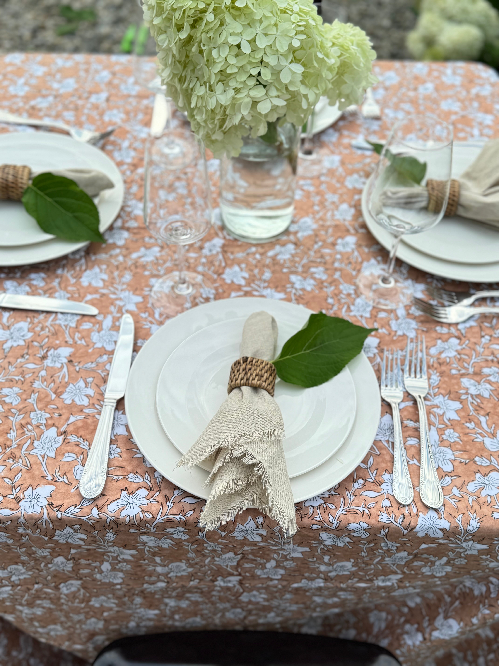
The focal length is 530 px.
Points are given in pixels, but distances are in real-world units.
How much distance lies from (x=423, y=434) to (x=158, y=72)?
590mm

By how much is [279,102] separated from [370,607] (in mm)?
843

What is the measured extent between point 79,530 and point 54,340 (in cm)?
30

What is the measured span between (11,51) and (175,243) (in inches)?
119

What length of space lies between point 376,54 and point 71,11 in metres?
3.33

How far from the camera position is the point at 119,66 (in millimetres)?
1333

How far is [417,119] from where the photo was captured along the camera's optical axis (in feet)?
2.88

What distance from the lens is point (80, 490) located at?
0.65 metres

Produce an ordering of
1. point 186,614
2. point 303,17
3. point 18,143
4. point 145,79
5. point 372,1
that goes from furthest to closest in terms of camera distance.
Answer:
point 372,1, point 145,79, point 18,143, point 186,614, point 303,17

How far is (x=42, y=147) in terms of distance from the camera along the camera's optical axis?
1.05m

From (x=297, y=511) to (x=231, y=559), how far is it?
14 centimetres

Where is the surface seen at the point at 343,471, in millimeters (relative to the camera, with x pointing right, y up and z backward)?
(113, -167, -645)

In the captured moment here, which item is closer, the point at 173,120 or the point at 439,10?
the point at 173,120

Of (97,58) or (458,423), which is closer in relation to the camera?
(458,423)

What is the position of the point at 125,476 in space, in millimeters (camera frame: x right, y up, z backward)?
(-155, -179, -669)

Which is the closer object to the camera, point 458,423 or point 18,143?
point 458,423

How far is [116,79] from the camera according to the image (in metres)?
1.29

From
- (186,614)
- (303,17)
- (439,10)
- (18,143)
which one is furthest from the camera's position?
(439,10)

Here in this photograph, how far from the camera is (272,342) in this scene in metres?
0.75

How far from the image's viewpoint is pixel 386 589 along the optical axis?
786mm

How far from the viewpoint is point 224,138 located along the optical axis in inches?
27.6

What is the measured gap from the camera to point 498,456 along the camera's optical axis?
2.31ft

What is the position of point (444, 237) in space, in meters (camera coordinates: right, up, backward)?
(0.35, 0.17, -0.95)
